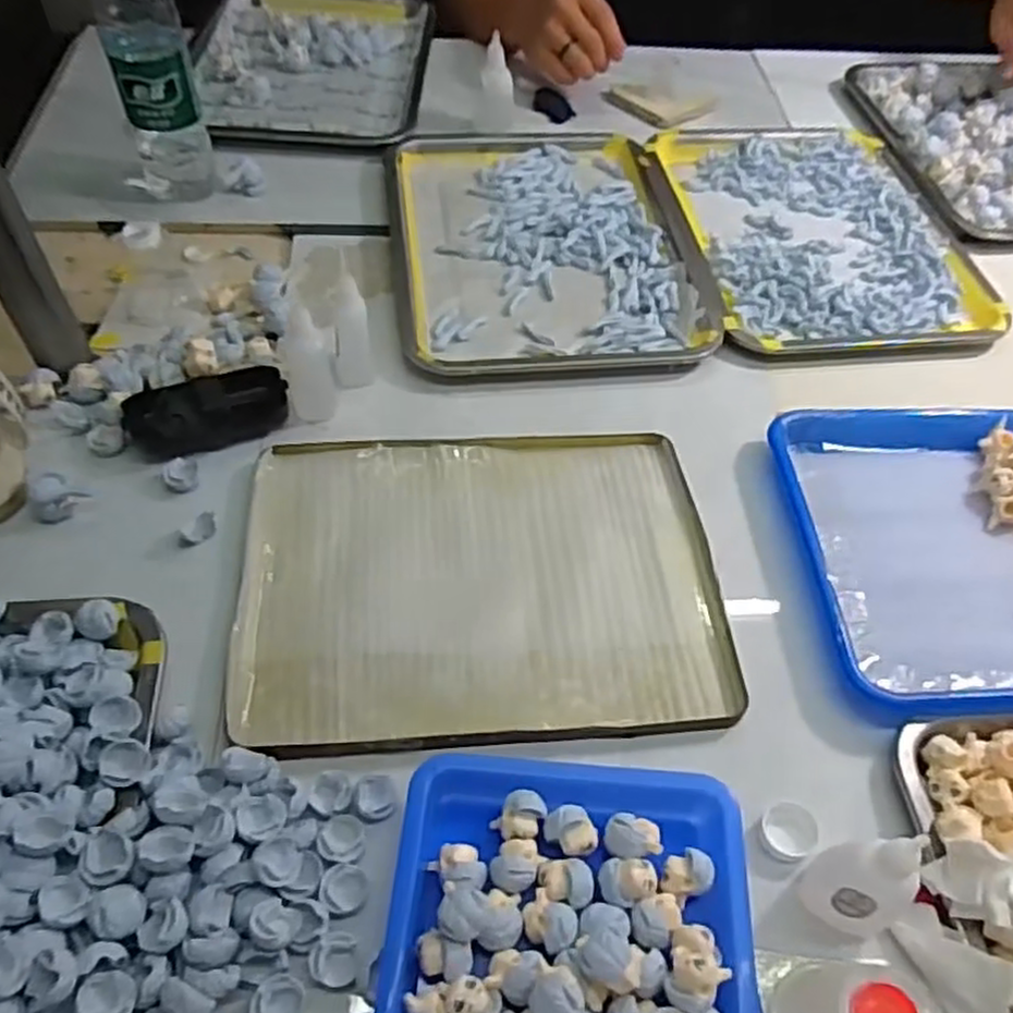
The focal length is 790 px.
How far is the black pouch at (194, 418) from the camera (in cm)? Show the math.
Edges: (122, 430), (287, 396)
True size ~ 12.2 cm
Size in the image = sqrt((287 - 122)**2 + (430 - 396)**2) = 168 px
Depth = focal length * true size / size in the image = 790 * 12.2 / 168 = 57.4 cm
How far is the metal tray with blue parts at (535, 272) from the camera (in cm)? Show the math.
Edges: (393, 287), (719, 289)
True size ~ 30.0 cm
Size in the image = sqrt((719 - 393)**2 + (289 - 287)**2) = 326 px
Depth = focal length * true size / size in the image = 790 * 30.0 / 326 = 72.7 cm
